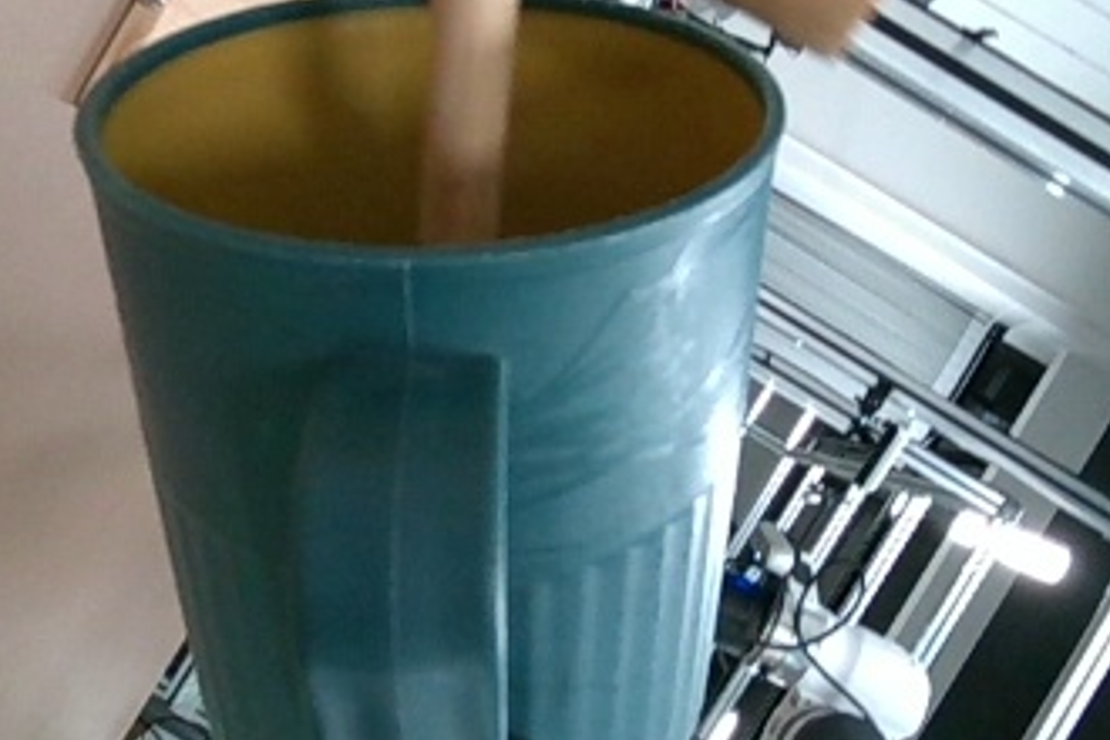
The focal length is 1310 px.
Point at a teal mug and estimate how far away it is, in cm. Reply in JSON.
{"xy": [445, 465], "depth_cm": 11.6}
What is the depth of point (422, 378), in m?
0.123
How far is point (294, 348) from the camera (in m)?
0.126
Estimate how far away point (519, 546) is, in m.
0.143
